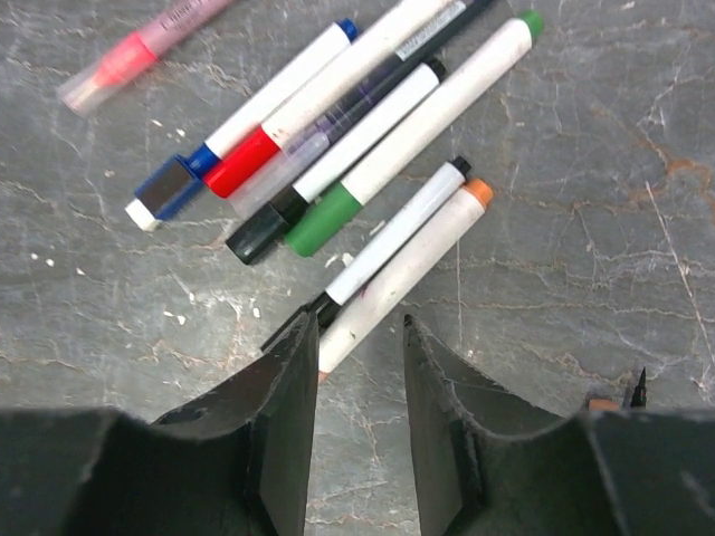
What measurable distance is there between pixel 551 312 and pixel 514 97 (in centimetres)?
8.3

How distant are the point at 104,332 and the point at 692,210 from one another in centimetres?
23.6

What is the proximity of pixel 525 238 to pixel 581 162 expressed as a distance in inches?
1.39

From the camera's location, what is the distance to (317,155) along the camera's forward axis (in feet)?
0.59

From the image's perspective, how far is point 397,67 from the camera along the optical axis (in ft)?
0.59

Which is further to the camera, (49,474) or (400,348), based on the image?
(400,348)

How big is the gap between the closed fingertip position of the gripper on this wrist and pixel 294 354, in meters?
0.04

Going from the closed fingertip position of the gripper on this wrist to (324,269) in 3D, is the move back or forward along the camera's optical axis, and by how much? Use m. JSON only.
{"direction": "forward", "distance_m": 0.042}

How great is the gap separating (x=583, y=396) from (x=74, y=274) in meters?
0.21

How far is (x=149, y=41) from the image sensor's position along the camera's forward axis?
18.3 cm

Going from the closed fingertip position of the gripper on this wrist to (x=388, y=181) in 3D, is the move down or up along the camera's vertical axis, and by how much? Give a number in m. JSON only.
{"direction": "up", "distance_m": 0.050}

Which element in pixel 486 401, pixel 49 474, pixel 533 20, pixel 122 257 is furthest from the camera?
pixel 122 257

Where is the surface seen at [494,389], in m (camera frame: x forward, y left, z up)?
(0.088, -0.025, -0.022)

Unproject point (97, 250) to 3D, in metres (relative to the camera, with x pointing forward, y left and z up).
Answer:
(0.199, 0.107, 0.007)

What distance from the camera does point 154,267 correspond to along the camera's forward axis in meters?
0.20

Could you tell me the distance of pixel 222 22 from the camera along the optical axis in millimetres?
191

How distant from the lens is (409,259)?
0.584 ft

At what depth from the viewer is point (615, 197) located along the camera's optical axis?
18.0 centimetres

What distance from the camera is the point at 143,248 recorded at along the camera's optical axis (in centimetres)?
19.8

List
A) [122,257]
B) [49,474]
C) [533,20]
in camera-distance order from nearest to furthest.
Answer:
[49,474] → [533,20] → [122,257]

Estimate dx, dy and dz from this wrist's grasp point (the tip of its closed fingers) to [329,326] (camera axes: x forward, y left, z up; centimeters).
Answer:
(3.4, 1.2, -0.5)

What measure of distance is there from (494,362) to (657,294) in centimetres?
6.7

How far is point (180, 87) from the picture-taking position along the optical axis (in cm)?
19.3

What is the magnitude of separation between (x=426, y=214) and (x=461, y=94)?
47 mm

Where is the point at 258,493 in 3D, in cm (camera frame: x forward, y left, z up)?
(6.4, 1.3, -3.0)

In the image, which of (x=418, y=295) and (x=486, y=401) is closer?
(x=486, y=401)
